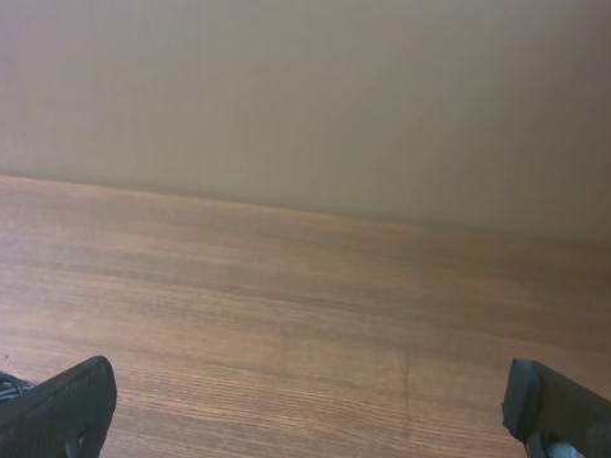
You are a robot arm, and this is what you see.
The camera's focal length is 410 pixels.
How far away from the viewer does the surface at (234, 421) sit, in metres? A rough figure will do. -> 0.29 m
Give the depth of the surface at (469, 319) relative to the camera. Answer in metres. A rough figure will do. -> 0.42 m
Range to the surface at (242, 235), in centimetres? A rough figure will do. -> 54 cm
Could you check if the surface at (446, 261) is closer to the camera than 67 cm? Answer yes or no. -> Yes
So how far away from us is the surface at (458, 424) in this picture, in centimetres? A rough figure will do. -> 30 cm
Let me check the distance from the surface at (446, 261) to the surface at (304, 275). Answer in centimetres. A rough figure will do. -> 19 cm
